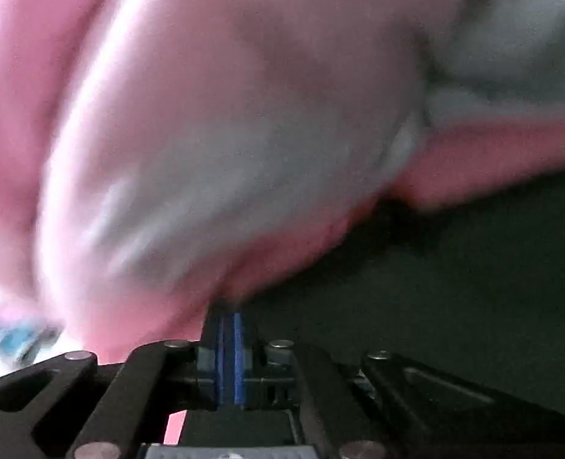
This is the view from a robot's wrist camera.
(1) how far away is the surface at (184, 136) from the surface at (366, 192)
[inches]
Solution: 3.1 in
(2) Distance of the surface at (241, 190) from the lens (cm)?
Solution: Close to 15.5 cm.
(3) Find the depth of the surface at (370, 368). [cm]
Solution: I'd say 8.6 cm.
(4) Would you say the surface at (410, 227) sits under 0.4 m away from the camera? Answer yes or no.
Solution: Yes
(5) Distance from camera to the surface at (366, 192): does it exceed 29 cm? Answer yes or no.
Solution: No
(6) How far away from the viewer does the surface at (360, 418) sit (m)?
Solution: I'd say 0.068 m.
